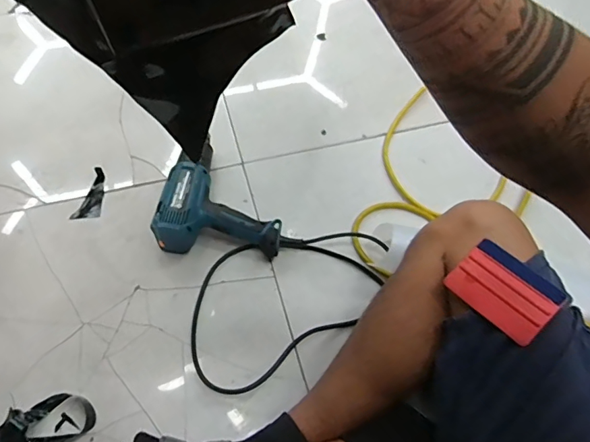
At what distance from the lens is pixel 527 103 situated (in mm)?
242

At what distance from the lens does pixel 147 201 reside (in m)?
0.81

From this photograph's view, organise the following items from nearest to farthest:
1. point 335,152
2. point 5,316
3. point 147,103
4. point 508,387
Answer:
point 147,103 → point 508,387 → point 5,316 → point 335,152

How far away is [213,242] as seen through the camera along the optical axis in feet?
2.50

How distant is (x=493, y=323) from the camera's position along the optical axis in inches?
19.89

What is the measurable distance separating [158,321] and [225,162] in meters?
0.31

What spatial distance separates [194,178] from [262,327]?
0.858 feet

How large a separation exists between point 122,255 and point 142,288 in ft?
0.24

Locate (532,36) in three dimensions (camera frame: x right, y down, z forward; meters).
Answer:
(0.110, -0.086, 0.226)

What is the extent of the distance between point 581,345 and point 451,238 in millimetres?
168

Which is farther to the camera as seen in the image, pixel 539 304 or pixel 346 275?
pixel 346 275

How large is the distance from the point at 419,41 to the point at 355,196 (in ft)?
2.00

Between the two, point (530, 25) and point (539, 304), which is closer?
point (530, 25)

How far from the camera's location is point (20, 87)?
970 millimetres

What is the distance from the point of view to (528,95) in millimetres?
240

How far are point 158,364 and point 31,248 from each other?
305 millimetres

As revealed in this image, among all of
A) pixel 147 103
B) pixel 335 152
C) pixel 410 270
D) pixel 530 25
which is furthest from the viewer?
pixel 335 152

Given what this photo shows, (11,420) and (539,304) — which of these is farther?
(11,420)

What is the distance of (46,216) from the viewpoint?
78.3cm

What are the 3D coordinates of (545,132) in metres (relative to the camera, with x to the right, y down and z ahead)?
(0.130, -0.046, 0.254)

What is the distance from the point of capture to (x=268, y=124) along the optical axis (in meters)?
0.91

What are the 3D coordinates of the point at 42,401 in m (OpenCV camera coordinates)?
(-0.346, 0.248, 0.620)

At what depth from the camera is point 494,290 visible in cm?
51.4
